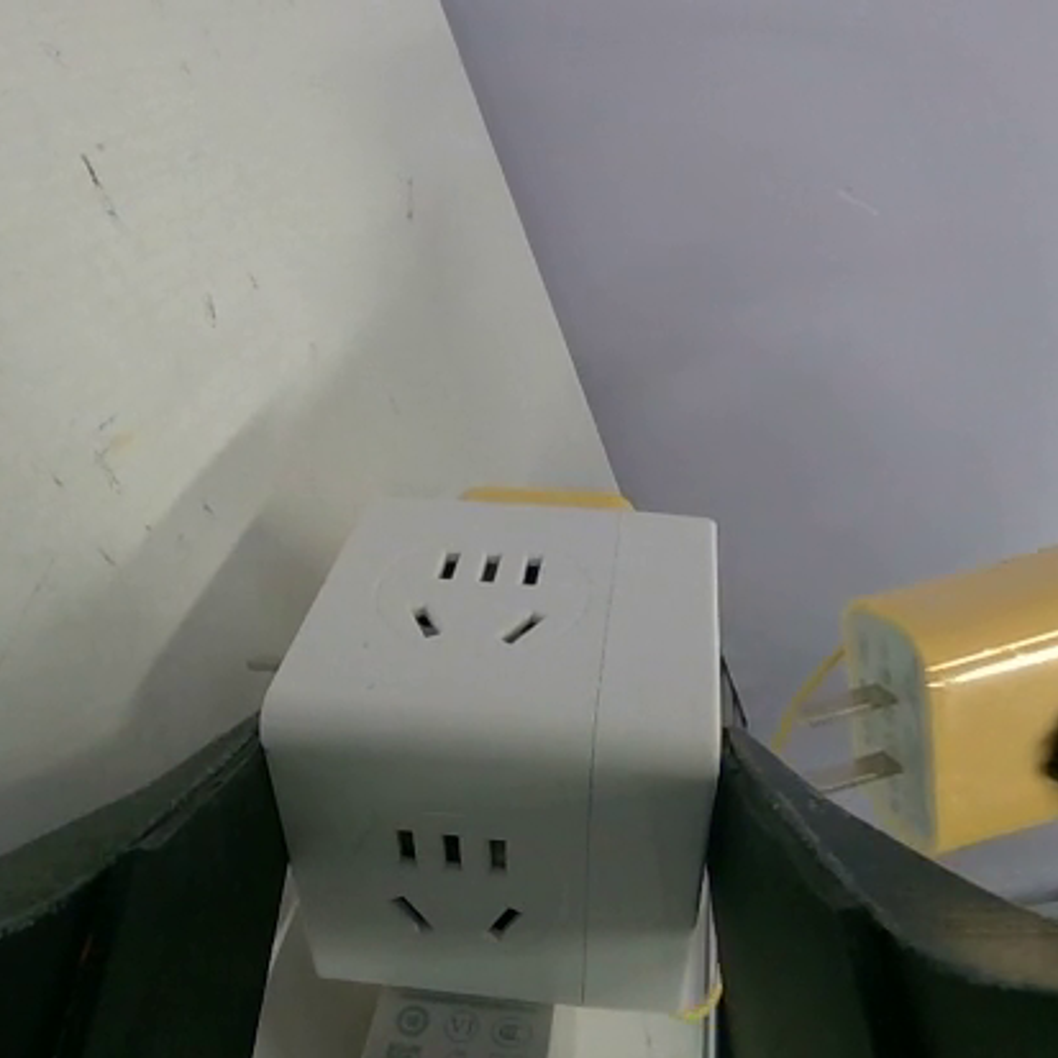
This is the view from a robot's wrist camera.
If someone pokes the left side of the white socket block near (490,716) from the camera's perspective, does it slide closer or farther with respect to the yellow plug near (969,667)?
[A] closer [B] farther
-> [A] closer
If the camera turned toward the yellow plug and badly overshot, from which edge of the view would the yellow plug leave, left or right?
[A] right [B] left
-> [B] left
